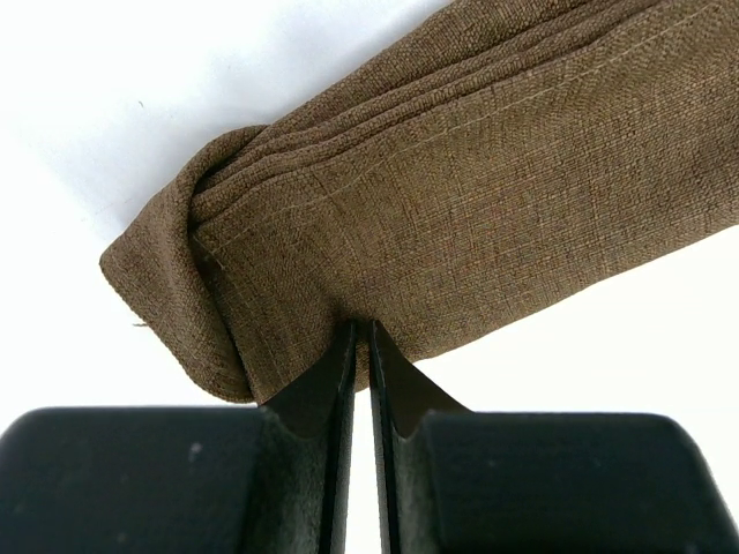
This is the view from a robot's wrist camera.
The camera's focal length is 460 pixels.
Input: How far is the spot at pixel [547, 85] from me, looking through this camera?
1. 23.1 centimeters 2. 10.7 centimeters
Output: 2
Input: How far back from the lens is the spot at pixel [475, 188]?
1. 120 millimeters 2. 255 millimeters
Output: 1
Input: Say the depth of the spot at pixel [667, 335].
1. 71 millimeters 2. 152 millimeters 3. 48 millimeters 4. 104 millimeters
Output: 2
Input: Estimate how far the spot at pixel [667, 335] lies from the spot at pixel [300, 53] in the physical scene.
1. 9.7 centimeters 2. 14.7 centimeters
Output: 2
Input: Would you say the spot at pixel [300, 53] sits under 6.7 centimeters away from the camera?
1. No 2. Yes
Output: 1
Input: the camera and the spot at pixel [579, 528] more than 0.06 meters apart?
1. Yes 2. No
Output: 2
